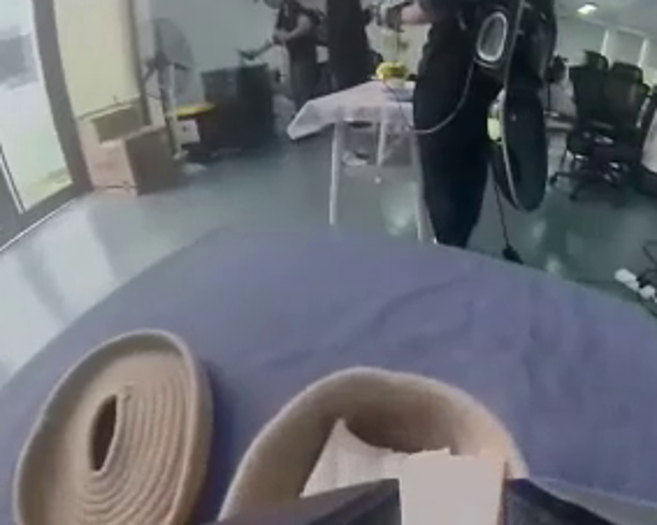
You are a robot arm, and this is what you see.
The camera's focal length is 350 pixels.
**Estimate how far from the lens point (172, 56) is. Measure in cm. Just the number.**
350.5

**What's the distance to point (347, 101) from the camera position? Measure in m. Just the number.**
1.543

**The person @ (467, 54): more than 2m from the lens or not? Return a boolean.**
false

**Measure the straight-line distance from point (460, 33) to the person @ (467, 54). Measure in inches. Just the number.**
3.0

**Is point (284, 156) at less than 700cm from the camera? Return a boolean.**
true

